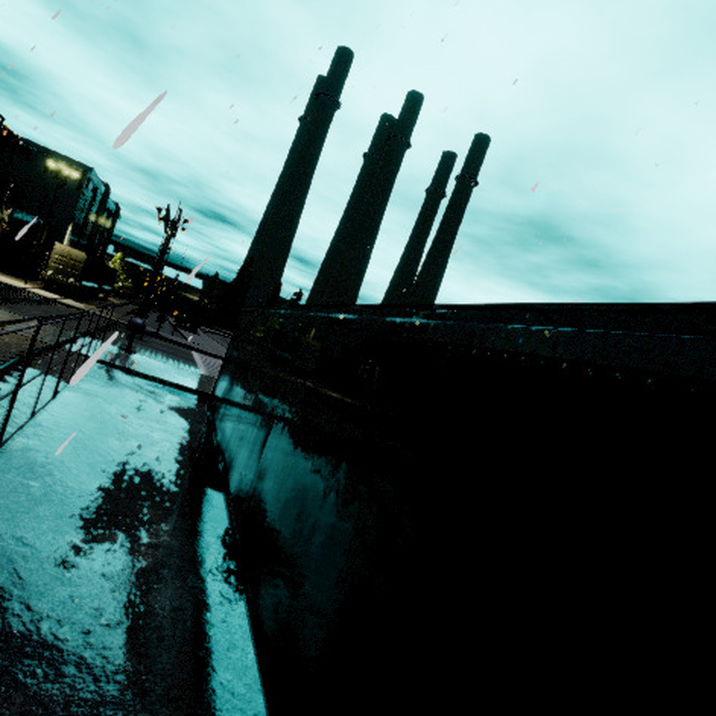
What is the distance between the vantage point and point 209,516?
8.69 metres

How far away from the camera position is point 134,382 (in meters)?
17.7

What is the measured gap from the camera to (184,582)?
6.27 meters

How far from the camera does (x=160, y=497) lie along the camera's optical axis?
8.66 meters

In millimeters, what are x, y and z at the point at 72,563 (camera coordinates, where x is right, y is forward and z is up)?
(-3485, 5588, -2509)

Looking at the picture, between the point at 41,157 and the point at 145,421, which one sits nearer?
the point at 145,421

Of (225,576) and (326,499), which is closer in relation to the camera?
(326,499)

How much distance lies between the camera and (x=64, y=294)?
43.6 metres

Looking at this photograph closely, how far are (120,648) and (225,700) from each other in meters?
1.19

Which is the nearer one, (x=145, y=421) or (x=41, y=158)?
(x=145, y=421)

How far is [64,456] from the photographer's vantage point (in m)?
8.03

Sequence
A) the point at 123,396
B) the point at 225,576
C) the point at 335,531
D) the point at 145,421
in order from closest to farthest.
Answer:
the point at 335,531
the point at 225,576
the point at 145,421
the point at 123,396

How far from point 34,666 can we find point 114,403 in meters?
10.1

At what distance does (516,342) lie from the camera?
2.17 metres

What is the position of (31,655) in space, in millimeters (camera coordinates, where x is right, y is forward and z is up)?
(-2975, 4112, -2716)

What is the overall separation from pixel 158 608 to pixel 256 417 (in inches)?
102

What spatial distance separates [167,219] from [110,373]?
2218cm

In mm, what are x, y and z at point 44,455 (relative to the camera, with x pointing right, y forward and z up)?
(-5263, 7753, -1649)

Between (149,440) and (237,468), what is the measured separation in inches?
253

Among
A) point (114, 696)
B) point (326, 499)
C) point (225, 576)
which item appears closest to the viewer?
point (326, 499)

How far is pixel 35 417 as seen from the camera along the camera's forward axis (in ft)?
30.4

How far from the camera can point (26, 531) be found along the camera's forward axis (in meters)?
5.52

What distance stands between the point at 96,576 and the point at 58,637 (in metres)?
1.22
